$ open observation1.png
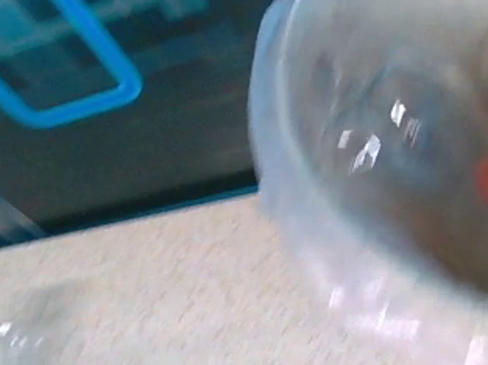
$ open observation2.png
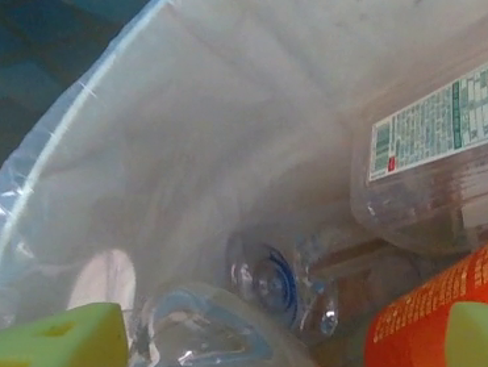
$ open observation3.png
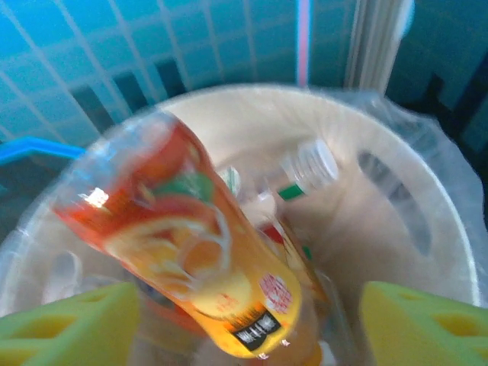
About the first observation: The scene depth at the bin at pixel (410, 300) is 181 millimeters.
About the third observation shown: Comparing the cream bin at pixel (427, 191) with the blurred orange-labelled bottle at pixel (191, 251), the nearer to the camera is the blurred orange-labelled bottle.
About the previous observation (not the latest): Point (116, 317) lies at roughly 91 millimeters from the camera.
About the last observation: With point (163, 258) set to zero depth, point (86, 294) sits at -38 millimeters.
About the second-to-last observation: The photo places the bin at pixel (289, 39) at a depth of 160 millimeters.
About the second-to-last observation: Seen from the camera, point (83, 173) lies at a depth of 126 millimeters.
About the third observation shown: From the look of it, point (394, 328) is 74 millimeters from the camera.
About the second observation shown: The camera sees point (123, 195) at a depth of 138 millimeters.
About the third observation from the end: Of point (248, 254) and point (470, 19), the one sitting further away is point (248, 254).
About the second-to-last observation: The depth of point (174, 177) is 155 millimeters.
